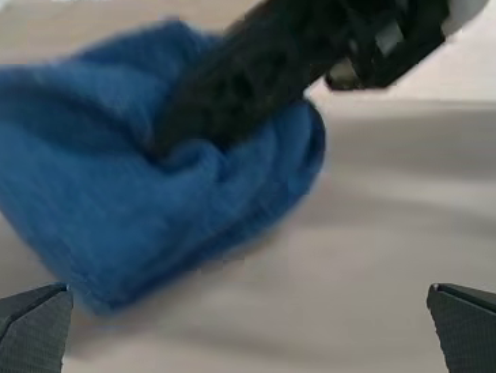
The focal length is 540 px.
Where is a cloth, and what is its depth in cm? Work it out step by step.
Position in the image: (52, 136)
Endpoints: (91, 48), (207, 259)
Apparent size = √((207 − 91)² + (259 − 48)²) = 241 px
True size ≈ 7.1 cm
Depth = focal length × true size / apparent size = 540 × 7.1 / 241 = 15.9 cm
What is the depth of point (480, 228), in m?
0.172
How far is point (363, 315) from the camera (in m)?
0.144
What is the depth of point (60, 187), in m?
0.147
